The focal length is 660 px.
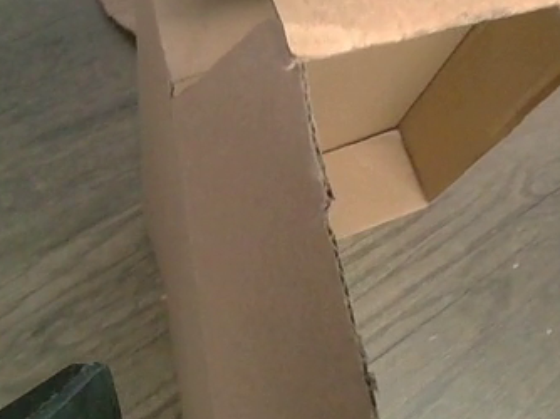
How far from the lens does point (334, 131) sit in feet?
1.375

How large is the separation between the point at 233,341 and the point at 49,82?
0.348 metres

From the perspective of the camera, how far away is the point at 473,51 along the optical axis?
0.348m

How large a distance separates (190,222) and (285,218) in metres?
0.046

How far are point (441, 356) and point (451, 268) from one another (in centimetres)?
5.9

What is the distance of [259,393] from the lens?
12.8cm

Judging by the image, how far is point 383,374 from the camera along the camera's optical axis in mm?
411

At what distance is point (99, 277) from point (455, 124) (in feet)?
0.751

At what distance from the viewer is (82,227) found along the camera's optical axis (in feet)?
1.344

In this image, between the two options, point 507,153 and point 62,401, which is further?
point 507,153

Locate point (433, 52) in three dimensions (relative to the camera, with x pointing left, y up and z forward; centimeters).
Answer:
(-8.7, 8.9, 36.0)

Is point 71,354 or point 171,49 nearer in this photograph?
point 171,49

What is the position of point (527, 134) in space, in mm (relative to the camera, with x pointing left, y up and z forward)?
(-192, 58, 490)

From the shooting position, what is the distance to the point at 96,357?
0.387m

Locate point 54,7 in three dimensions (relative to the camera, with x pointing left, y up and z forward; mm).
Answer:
(153, 138, 455)

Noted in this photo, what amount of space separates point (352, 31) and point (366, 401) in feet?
0.196

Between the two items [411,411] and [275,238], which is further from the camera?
[411,411]

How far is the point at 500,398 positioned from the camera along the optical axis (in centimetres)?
41.9

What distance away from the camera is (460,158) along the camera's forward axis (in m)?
0.391

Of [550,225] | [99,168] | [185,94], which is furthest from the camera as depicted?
[550,225]

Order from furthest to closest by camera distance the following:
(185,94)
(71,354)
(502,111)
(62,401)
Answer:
(71,354) → (502,111) → (185,94) → (62,401)

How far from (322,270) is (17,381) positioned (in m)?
0.320

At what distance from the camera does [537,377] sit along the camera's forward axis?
42.7 centimetres
